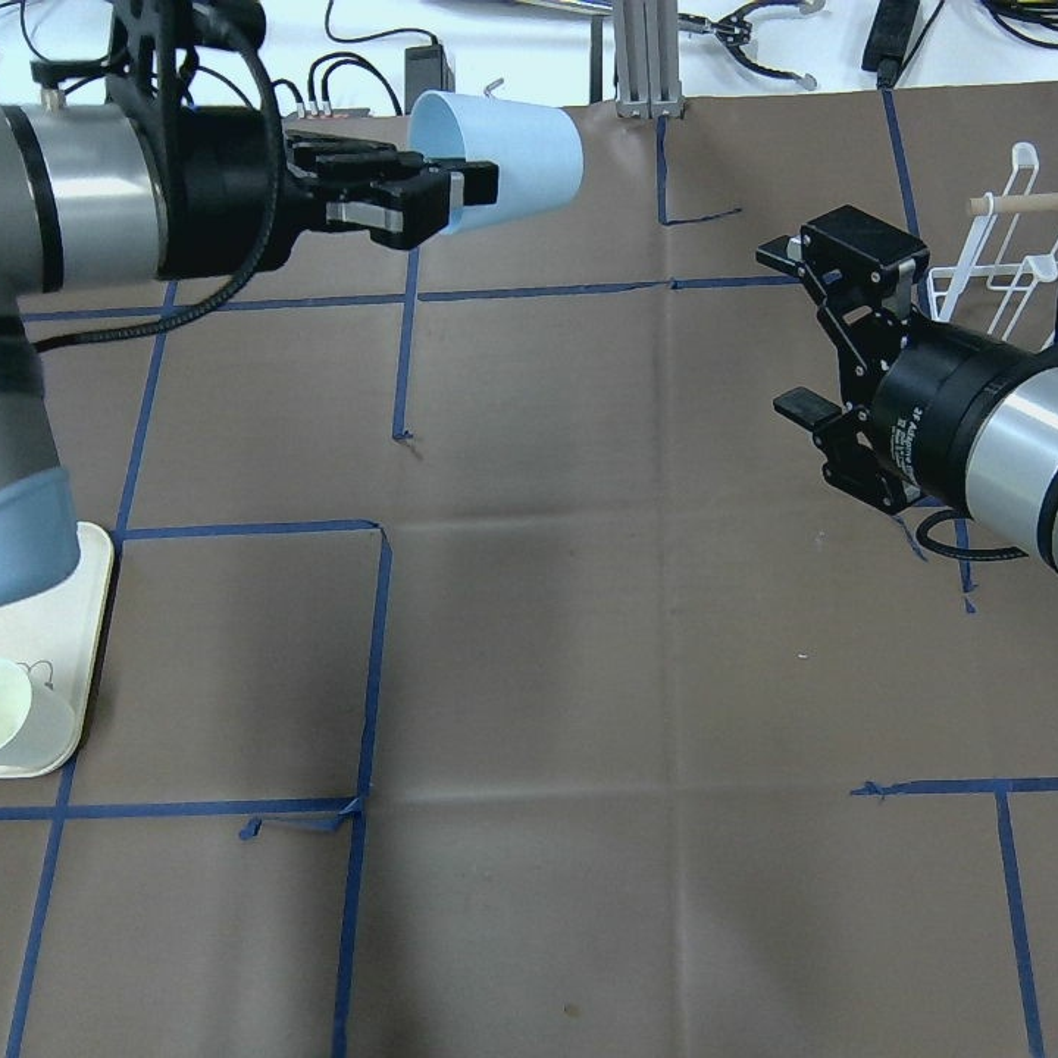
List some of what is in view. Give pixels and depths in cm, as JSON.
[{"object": "black power strip", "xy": [889, 30], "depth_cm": 119.5}, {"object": "aluminium frame post", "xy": [645, 65], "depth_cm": 100.6}]
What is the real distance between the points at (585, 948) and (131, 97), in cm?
60.3
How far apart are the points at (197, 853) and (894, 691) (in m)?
0.553
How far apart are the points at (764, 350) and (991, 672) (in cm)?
34.9
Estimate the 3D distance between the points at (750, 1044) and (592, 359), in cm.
58.0
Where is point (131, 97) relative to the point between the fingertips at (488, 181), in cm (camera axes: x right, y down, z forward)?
-13.0, 1.0, -13.5
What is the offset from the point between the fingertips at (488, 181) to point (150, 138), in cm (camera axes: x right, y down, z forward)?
-11.8, 3.1, -14.3
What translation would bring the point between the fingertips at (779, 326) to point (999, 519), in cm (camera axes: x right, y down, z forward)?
6.9, 10.8, -15.2
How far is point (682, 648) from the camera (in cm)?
83.5
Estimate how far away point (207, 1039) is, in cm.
73.4
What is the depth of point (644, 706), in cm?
81.5
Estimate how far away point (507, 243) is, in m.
1.016
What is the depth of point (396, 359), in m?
0.967
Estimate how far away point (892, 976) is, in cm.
72.4
